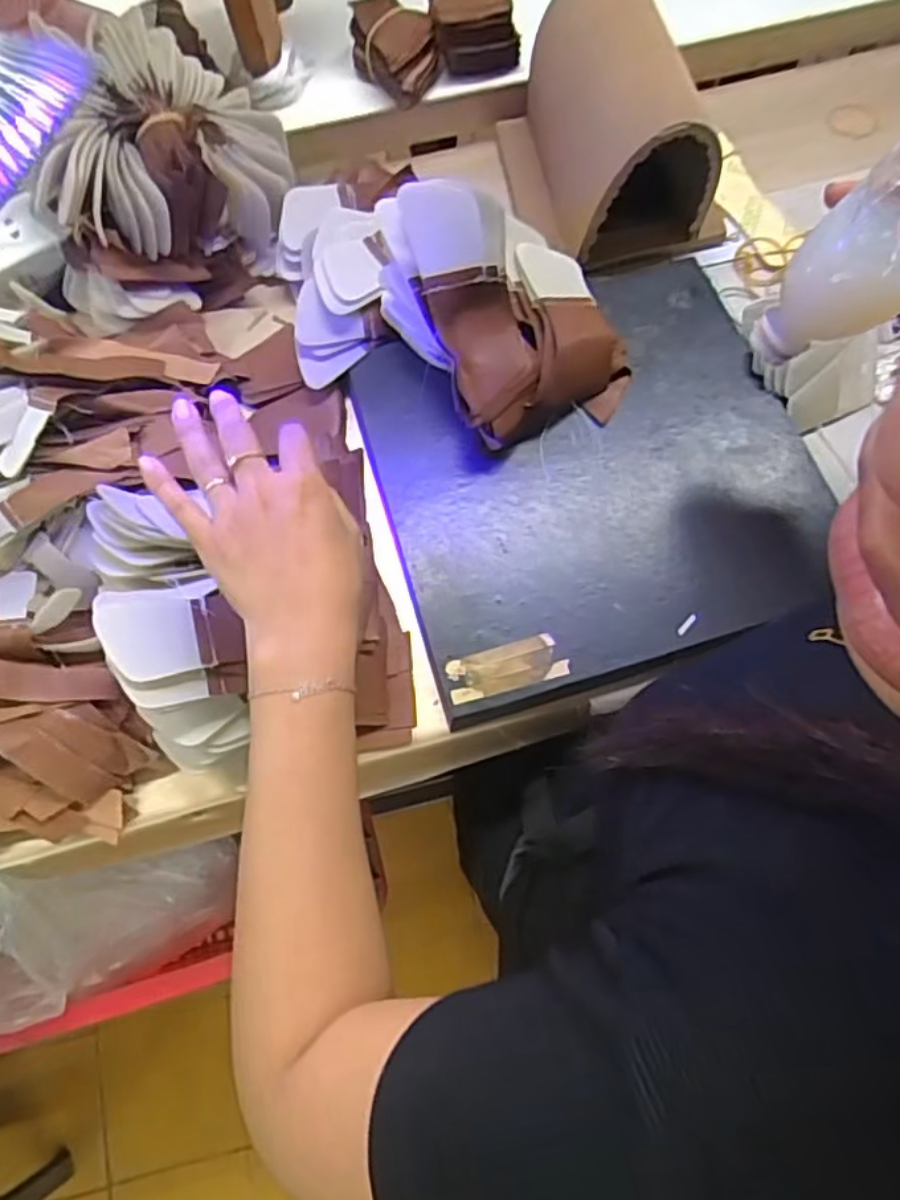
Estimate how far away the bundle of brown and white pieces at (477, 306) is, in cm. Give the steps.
Opposite edges: (410, 181), (532, 437)
Physical size ~ 20.1 cm
Size in the image = sqrt((532 - 410)**2 + (437 - 181)**2) = 284 px
Focal length ~ 750 px
Depth = focal length * physical size / size in the image = 750 * 20.1 / 284 = 53.1 cm
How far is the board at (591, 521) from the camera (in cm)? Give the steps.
Opposite edges: (398, 556), (800, 438)
Physical size ~ 31.1 cm
Size in the image = sqrt((800 - 398)**2 + (556 - 438)**2) = 419 px
Depth = focal length * physical size / size in the image = 750 * 31.1 / 419 = 55.7 cm
